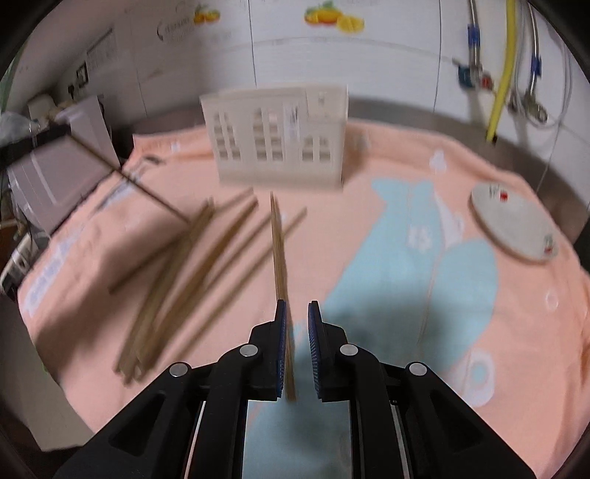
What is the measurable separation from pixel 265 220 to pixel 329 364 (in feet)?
0.721

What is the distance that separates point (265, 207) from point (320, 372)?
0.247 m

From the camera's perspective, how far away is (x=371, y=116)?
1.069 ft

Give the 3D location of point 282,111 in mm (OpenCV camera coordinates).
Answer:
(-14, -165, 232)

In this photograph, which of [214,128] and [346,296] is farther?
[214,128]

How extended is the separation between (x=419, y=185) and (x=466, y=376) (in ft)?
0.971

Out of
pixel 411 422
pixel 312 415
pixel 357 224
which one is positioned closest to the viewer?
pixel 411 422

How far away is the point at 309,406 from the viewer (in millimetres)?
133

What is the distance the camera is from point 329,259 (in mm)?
226

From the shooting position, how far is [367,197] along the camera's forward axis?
0.983ft

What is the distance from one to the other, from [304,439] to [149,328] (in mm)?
165

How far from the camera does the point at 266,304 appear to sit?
194 millimetres

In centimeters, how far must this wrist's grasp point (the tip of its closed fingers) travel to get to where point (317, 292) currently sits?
7.4

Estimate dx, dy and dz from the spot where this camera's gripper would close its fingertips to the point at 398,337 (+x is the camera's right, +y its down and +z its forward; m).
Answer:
(0.085, 0.035, 0.035)

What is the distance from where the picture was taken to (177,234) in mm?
262

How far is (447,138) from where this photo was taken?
0.293 m

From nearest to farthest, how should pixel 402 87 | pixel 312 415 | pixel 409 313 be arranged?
pixel 312 415 < pixel 409 313 < pixel 402 87

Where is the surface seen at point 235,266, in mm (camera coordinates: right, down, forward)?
(-59, 16, 225)

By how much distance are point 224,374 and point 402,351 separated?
0.150 m

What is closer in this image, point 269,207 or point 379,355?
point 379,355

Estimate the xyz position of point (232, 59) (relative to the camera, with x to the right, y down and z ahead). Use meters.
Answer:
(-0.119, -0.368, 0.310)

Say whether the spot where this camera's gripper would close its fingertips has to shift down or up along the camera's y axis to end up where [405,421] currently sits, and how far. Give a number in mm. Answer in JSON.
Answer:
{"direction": "down", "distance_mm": 16}

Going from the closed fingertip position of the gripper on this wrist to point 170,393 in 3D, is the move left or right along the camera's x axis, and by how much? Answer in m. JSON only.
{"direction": "left", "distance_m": 0.038}

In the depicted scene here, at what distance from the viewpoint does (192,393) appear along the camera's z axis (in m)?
0.058

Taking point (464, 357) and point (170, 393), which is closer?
point (170, 393)

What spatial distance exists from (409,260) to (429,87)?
0.315 metres

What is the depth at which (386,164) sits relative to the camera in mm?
360
